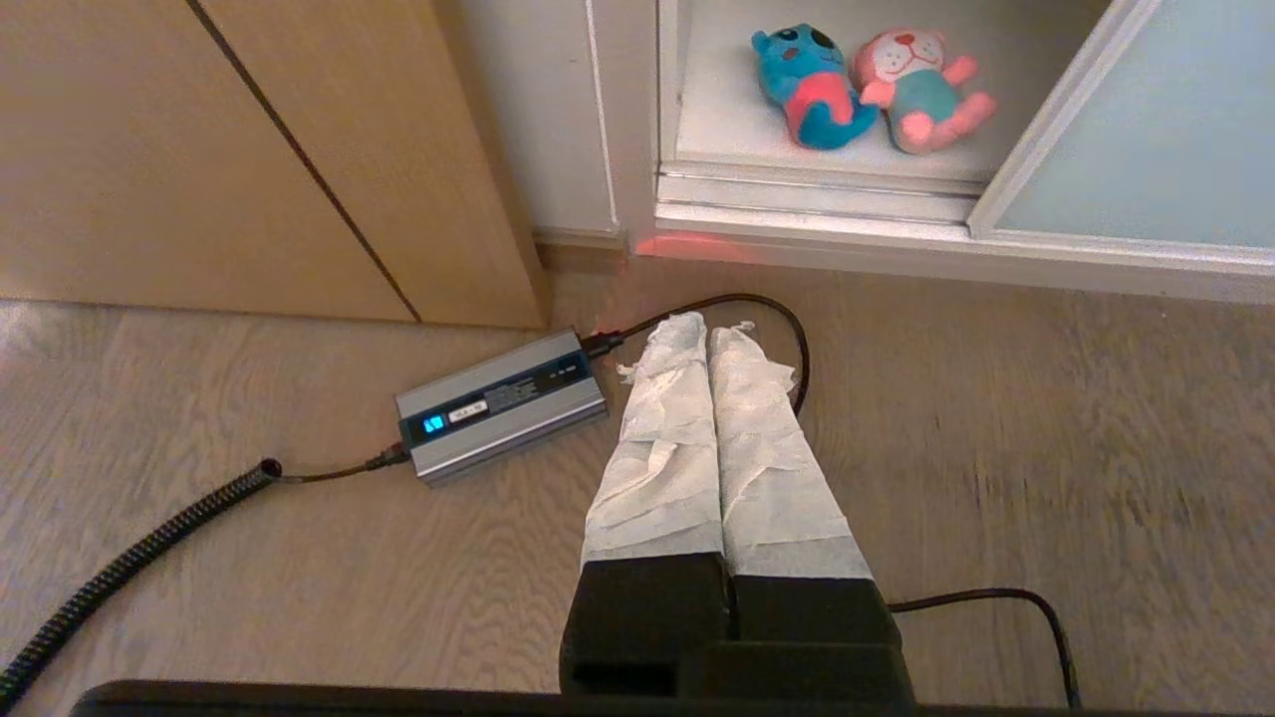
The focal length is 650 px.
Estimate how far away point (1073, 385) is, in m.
0.767
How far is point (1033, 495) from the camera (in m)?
0.714
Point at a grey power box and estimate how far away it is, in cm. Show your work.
Pixel: (502, 404)
Opposite edges: (405, 445), (589, 370)
Size in the image = sqrt((589 - 405)**2 + (445 - 370)**2) = 199 px
Real size ~ 21.7 cm
Depth = focal length * real size / size in the image = 650 * 21.7 / 199 = 70.9 cm
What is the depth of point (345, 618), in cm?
68.5
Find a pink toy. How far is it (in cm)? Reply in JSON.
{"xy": [904, 81], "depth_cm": 77.8}
